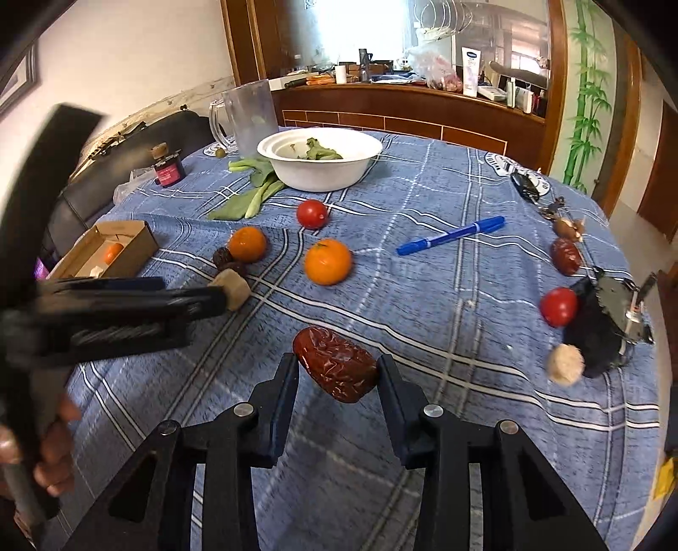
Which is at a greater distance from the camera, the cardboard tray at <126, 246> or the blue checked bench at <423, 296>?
The cardboard tray.
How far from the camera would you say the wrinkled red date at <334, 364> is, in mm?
Roughly 108 millimetres.
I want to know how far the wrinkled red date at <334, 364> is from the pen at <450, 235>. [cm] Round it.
Roughly 18 centimetres.
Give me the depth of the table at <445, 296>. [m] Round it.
Roughly 0.18 metres.
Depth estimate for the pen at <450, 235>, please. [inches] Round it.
Roughly 9 inches.
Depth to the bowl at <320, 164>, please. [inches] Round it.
Roughly 10 inches.
